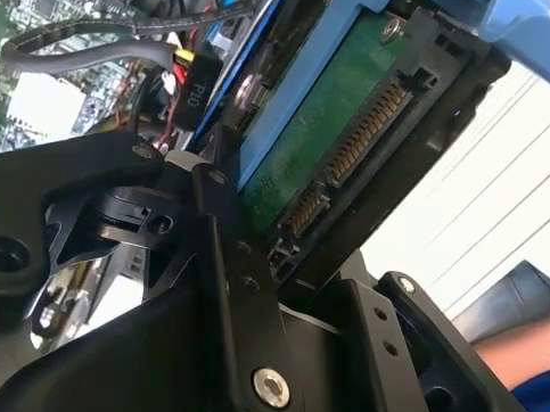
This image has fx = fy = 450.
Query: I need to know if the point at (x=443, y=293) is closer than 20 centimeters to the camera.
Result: no
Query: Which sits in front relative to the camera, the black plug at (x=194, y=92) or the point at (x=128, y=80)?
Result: black plug at (x=194, y=92)
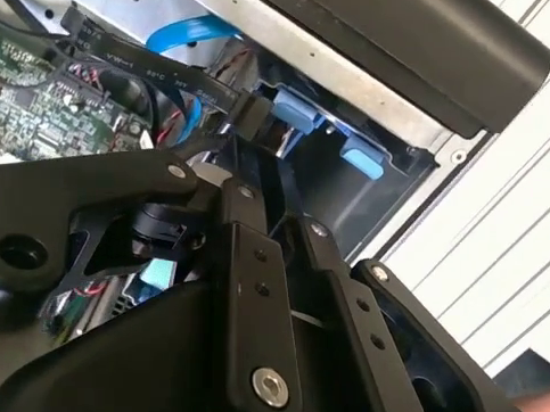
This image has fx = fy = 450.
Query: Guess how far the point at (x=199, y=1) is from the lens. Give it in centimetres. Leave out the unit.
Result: 12.7
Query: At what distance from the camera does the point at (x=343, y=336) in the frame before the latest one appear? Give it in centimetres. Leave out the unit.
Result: 9.9
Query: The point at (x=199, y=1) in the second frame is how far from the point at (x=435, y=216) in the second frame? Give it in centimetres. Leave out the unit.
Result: 28.8
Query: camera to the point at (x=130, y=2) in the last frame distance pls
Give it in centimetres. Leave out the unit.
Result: 18.7
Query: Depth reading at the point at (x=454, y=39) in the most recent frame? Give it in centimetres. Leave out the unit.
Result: 13.9
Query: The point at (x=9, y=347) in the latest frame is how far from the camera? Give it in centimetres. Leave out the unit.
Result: 6.4
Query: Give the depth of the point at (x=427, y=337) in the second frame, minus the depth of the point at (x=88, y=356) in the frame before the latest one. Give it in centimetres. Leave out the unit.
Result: 4.2
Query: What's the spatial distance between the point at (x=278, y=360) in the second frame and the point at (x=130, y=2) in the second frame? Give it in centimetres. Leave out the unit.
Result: 17.3
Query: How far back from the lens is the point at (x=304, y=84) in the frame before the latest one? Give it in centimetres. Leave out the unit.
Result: 11.7
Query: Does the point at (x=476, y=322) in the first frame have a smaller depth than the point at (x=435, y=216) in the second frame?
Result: no
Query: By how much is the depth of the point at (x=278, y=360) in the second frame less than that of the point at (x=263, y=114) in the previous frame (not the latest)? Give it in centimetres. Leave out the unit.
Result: 6.3
